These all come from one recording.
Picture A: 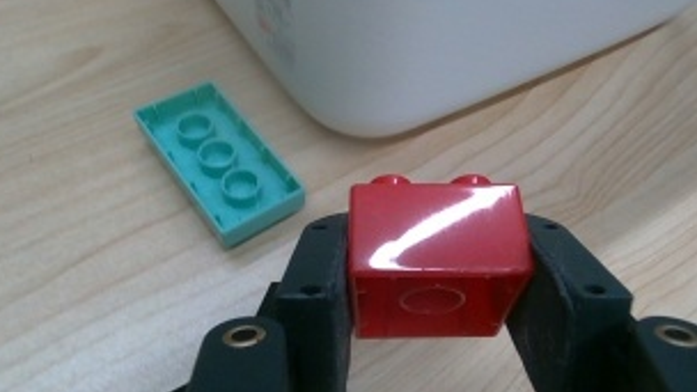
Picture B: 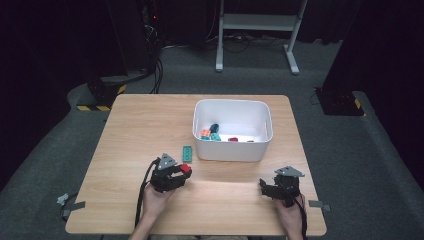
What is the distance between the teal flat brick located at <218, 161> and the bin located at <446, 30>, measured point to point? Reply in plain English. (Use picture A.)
From the teal flat brick located at <218, 161> to the bin located at <446, 30> it is 9.0 cm.
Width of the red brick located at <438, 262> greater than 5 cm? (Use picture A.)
Nope
